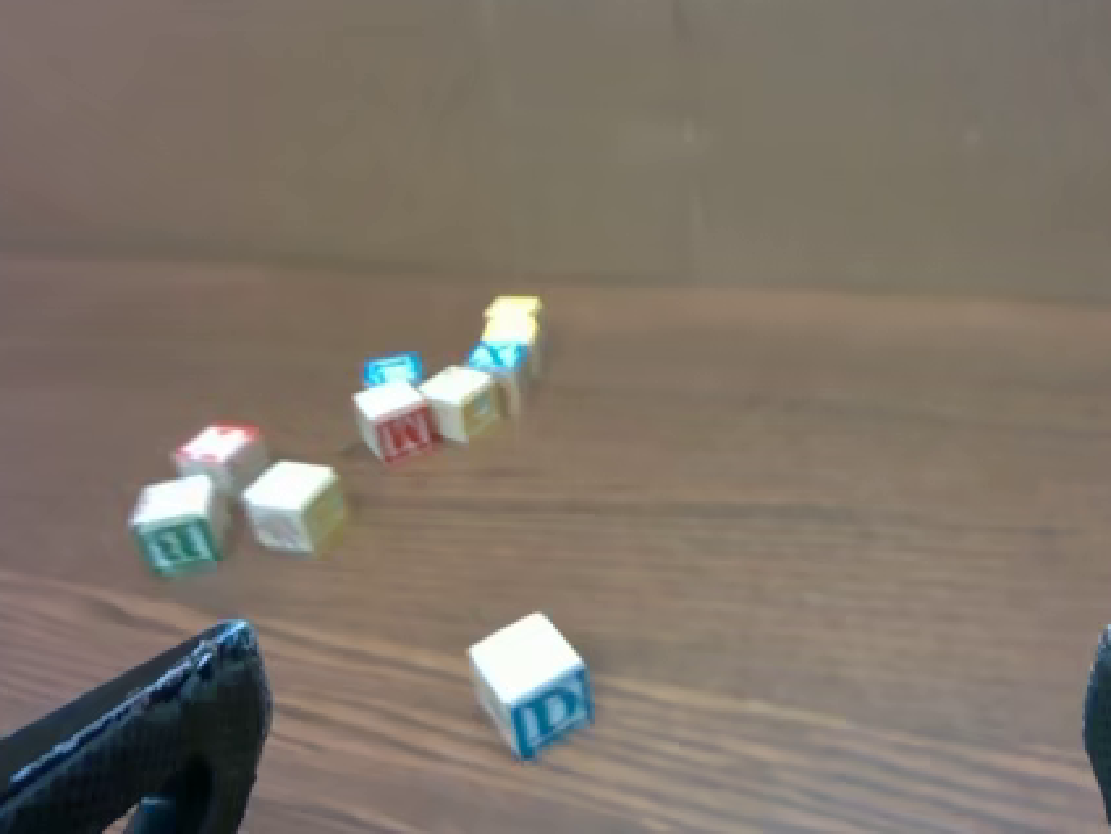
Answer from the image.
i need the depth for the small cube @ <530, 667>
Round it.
Depth: 29 centimeters.
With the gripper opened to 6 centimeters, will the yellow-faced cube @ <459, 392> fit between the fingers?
yes
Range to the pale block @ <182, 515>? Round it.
The depth is 38 centimeters.
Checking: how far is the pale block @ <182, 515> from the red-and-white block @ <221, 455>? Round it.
approx 5 centimeters
